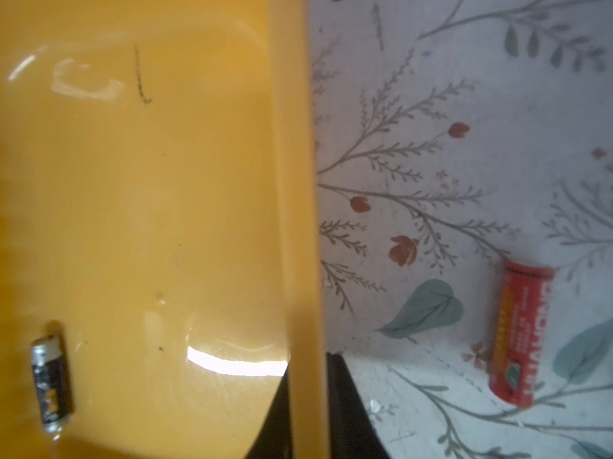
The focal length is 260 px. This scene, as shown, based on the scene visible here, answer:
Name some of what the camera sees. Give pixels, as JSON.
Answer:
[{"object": "box", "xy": [297, 190]}]

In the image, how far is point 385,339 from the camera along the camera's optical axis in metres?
0.109

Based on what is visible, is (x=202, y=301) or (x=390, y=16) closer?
(x=390, y=16)

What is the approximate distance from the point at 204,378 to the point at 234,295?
4.3cm

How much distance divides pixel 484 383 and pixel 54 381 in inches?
8.17

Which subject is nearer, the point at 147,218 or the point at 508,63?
the point at 508,63

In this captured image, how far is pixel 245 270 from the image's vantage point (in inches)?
4.58

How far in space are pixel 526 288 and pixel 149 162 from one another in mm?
156

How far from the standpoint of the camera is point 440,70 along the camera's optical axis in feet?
0.307

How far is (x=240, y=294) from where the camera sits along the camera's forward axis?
4.65 inches

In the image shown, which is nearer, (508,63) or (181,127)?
(508,63)

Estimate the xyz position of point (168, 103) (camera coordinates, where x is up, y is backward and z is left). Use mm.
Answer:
(51, -112, 59)

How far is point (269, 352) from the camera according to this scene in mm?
119

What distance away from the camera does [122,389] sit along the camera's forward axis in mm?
137

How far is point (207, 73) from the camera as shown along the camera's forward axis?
0.107 metres

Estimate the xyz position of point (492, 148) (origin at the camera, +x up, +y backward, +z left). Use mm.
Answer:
(29, -93, -70)

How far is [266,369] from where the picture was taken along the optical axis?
0.394 ft

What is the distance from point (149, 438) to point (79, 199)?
118mm
